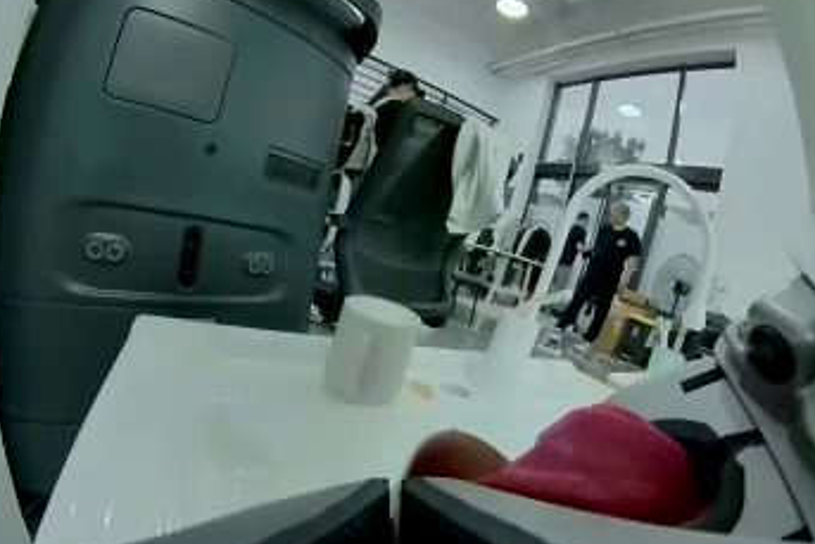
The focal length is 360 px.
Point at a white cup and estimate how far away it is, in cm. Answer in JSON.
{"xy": [374, 348], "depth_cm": 33.5}
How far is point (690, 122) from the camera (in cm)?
376.3
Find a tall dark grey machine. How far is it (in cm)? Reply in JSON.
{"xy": [181, 200], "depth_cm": 44.9}
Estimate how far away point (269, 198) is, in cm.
54.9
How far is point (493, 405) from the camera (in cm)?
45.4
